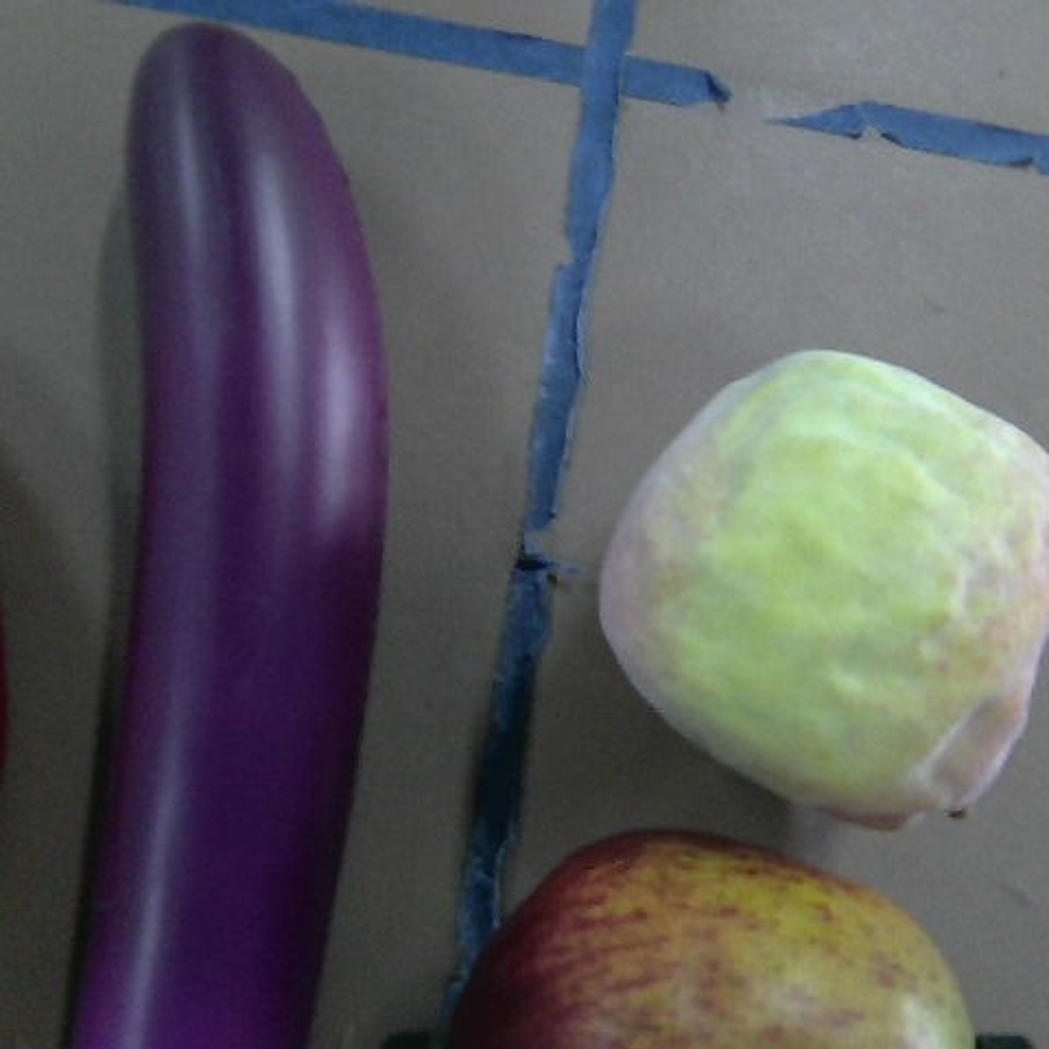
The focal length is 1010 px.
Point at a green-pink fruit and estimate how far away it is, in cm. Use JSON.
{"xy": [838, 562], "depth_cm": 13.8}
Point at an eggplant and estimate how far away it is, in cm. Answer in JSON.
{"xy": [265, 442], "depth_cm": 17.2}
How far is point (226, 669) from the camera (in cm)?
16.6
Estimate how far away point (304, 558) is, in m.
0.171
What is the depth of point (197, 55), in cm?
18.9
